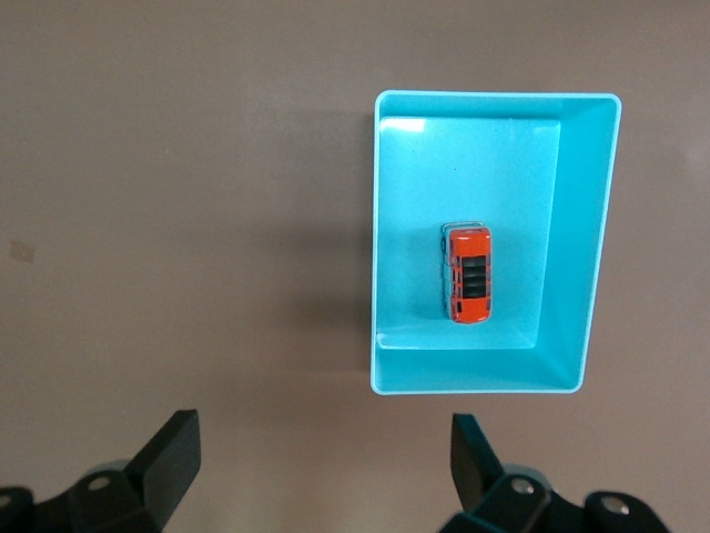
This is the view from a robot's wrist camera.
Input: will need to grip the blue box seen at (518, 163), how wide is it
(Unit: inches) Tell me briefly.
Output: The estimated width of the blue box seen at (518, 163) is 10.0 inches.
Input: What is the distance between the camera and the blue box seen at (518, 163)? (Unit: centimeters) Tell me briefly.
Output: From the lens, the blue box seen at (518, 163) is about 52.3 centimeters away.
